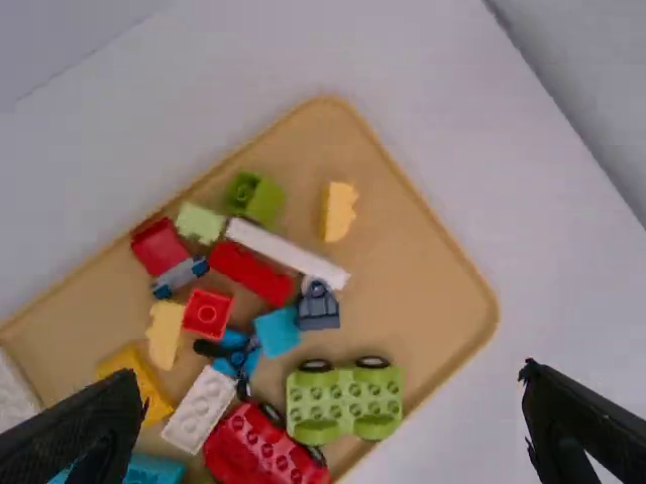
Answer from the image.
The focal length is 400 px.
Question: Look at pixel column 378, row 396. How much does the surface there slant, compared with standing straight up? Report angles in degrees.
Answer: 84

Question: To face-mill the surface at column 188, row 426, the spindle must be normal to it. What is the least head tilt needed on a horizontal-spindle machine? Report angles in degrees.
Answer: 87

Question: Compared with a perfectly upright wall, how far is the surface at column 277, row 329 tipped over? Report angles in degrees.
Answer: 73

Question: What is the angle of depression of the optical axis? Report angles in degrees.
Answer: 81

